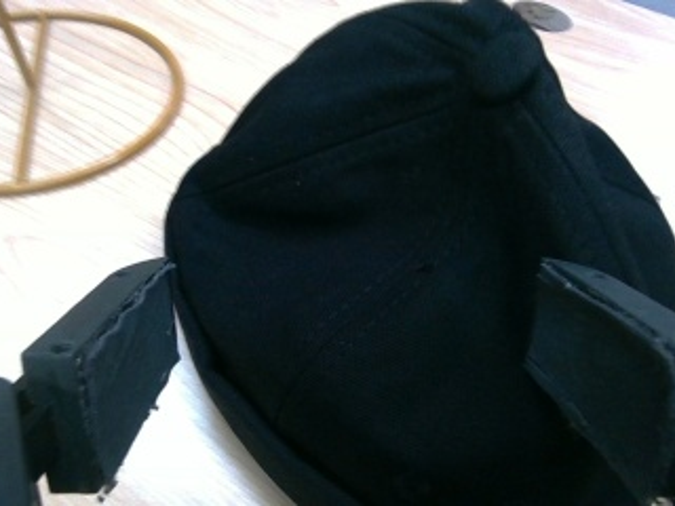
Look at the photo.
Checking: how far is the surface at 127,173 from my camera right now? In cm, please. Roughly 21.8 centimetres.
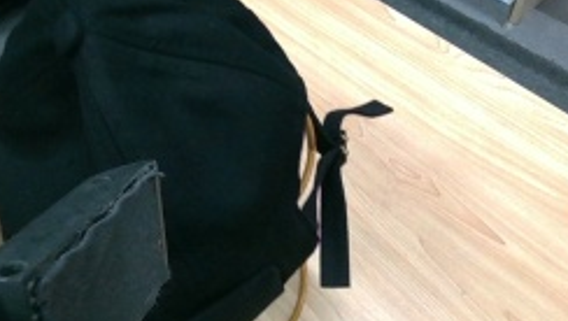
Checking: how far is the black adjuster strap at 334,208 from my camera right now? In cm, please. Roughly 28.2 centimetres.
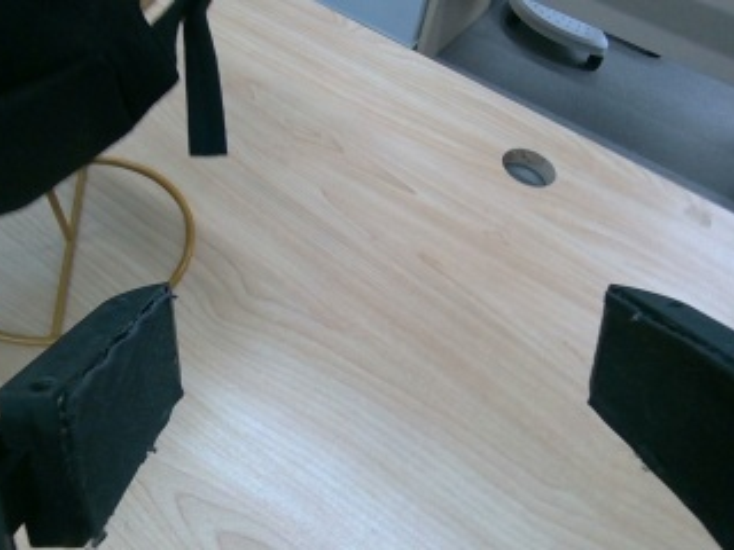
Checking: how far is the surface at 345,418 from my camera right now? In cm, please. Roughly 28.7 centimetres.
